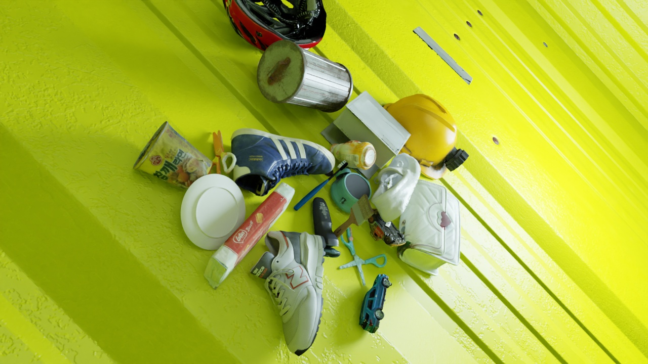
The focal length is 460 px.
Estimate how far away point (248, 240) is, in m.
0.820
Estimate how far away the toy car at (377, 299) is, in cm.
92.6
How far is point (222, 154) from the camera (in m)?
0.898
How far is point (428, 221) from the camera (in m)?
1.041
